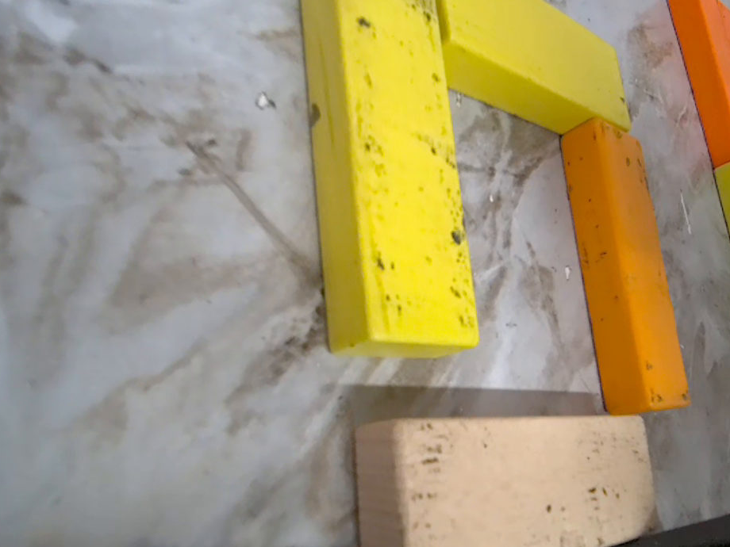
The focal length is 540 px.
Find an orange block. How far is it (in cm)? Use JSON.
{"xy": [640, 361], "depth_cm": 15.7}
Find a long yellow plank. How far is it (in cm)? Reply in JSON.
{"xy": [381, 133], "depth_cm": 10.5}
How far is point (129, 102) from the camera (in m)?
0.089
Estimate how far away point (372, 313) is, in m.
0.095
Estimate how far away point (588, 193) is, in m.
0.170
